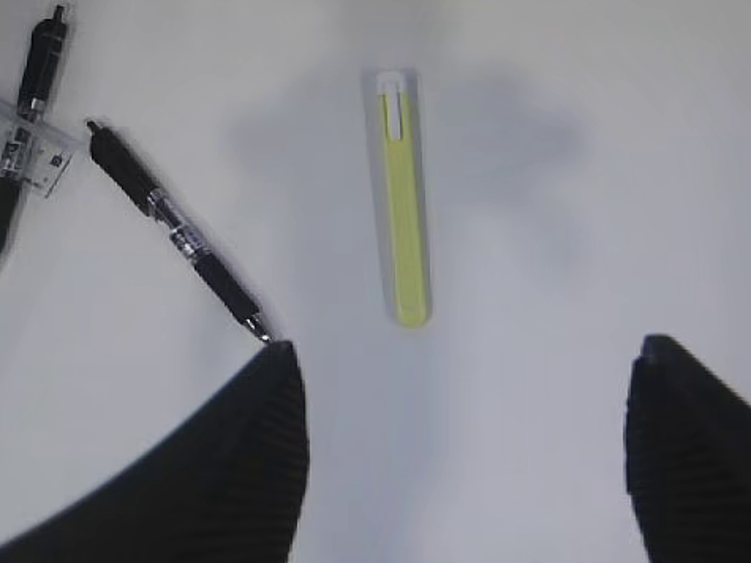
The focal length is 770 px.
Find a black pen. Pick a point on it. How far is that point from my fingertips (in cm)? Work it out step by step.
Where the fingertips would meet: at (460, 360), depth ≈ 12.1 cm
Black pen: at (108, 149), depth ≈ 39.4 cm
Ahead = object depth - fingertip depth = 39.4 - 12.1 = 27.3 cm
Right of the fingertips ≈ -18.0 cm
Down from the fingertips ≈ -5.0 cm
Straight-line distance = sqrt(ahead^2 + right^2 + down^2) = sqrt(27.3^2 + (-18.0)^2 + (-5.0)^2) = 33.1 cm
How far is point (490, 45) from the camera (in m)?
0.40
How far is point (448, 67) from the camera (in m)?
0.40
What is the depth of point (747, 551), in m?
0.08
